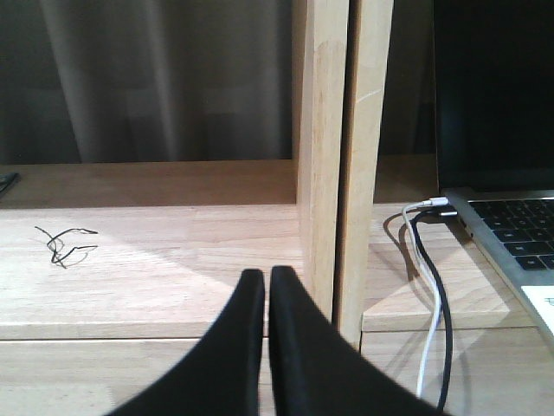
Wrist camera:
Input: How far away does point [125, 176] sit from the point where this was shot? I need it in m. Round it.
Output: 0.57 m from the camera.
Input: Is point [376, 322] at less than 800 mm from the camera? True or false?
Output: true
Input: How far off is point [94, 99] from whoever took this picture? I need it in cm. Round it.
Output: Around 63 cm.
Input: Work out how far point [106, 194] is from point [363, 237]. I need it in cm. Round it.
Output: They're about 34 cm apart.
